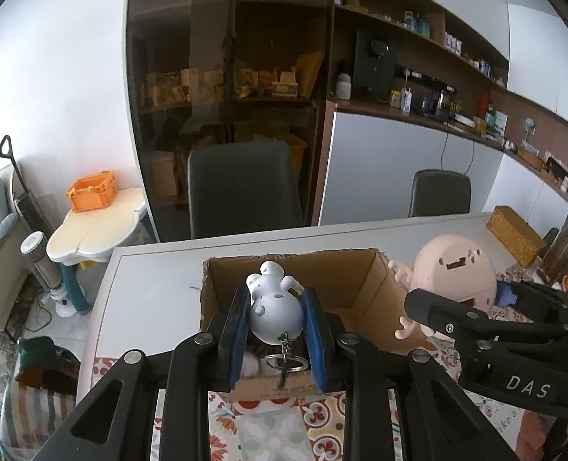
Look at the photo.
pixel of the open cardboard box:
356,281
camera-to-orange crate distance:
98.4 cm
